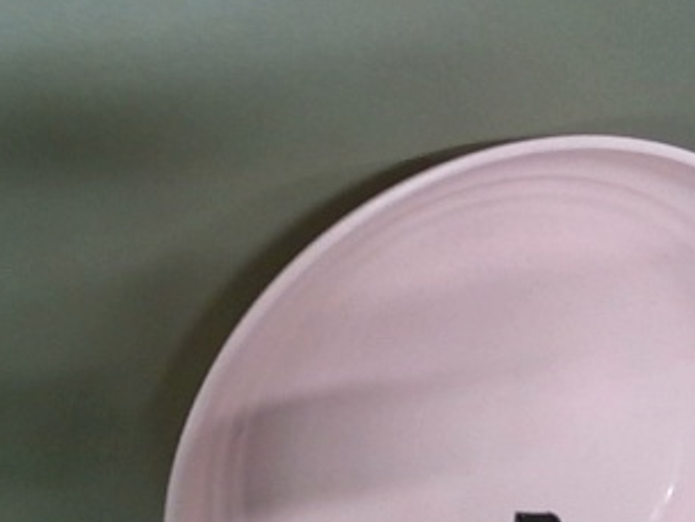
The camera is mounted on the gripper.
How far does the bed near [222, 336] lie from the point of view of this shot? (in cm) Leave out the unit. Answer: No bed in view.
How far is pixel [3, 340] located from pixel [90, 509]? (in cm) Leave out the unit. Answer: 5
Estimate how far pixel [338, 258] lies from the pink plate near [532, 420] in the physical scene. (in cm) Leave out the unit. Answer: 8
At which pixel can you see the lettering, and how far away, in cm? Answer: Lettering not visible.
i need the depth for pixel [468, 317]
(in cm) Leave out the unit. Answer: 24
